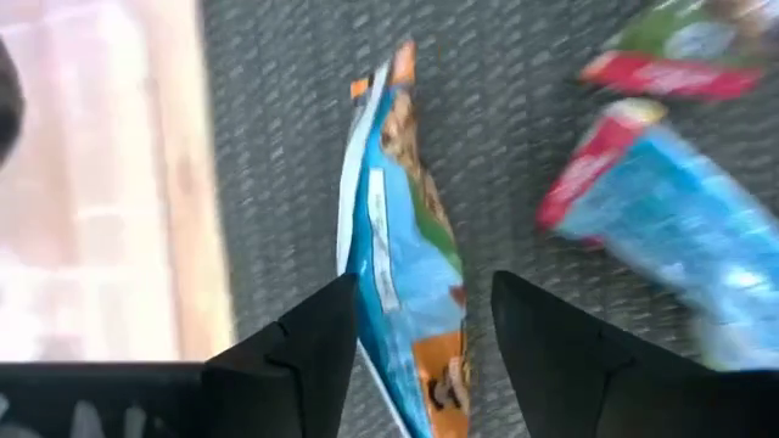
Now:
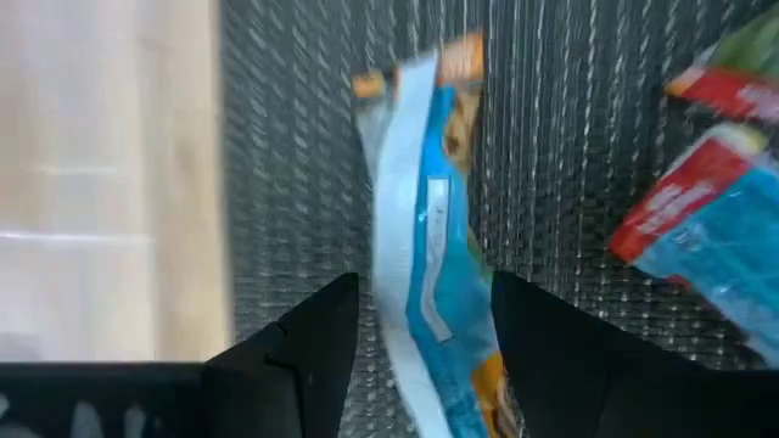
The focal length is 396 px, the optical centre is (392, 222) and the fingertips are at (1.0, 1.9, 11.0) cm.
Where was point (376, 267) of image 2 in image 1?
[340, 252]
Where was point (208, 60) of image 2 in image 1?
[198, 82]
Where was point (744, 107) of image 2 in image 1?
[644, 82]
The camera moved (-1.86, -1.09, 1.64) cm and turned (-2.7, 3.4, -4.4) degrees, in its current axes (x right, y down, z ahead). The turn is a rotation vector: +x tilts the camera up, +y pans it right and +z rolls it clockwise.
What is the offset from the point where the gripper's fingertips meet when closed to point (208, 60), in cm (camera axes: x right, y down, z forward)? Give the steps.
In image 1: (198, 82)
Lens distortion: small
Without the rotation = (198, 82) rotated by (2.7, -3.4, 4.4) degrees = (177, 40)
Parallax in x = 177 − 208 = -31 px
Pixels from centre = 177 − 392 = -215 px
Depth = (focal length × move right − pixels from centre × move ahead) ÷ parallax = (396 × (-1.86) − (-215) × 1.64) ÷ (-31) = (-736.56 − (-352.6)) ÷ (-31) = -383.96 ÷ (-31) = 12.4 cm
Right of the camera = (x − centre x) × depth ÷ focal length = (208 − 392) × 12.4 ÷ 396 = -5.8 cm
Down from the camera = (y − centre y) × depth ÷ focal length = (60 − 222) × 12.4 ÷ 396 = -5.1 cm
From the fingertips = (right, down, depth) − fingertips = (-5.8, -5.1, 12.4) − (1.0, 1.9, 11.0) = (-6.8, -7.0, 1.4) cm
Between the fingers? no
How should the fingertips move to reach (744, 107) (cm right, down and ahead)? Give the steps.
In image 1: (644, 82)
Lens distortion: small
Without the rotation = (644, 82) rotated by (2.7, -3.4, 4.4) degrees = (626, 85)
Parallax in x = 626 − 744 = -118 px
Pixels from centre = 626 − 392 = 234 px
Depth = (focal length × move right − pixels from centre × move ahead) ÷ parallax = (396 × (-1.86) − 234 × 1.64) ÷ (-118) = (-736.56 − 383.76) ÷ (-118) = -1120.32 ÷ (-118) = 9.5 cm
Right of the camera ≈ 8.6 cm
Down from the camera ≈ -2.8 cm
From the fingertips = (right, down, depth) − fingertips = (8.6, -2.8, 9.5) − (1.0, 1.9, 11.0) = (7.6, -4.7, -1.5) cm
Between the fingers? no
